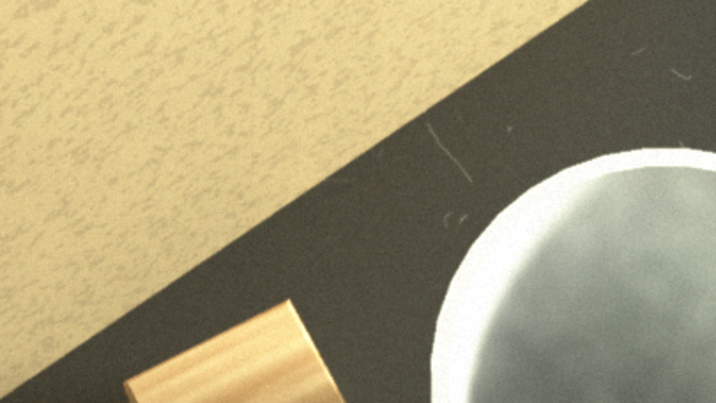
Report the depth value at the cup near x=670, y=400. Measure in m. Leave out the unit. 0.460
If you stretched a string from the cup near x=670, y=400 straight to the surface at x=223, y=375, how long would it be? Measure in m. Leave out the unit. 0.093
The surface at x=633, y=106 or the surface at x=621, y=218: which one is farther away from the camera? surface at x=633, y=106
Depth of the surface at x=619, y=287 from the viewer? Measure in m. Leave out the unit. 0.418
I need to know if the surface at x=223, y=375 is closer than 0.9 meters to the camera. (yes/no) yes
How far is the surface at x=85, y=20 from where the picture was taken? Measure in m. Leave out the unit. 0.353
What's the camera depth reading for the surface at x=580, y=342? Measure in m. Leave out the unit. 0.439
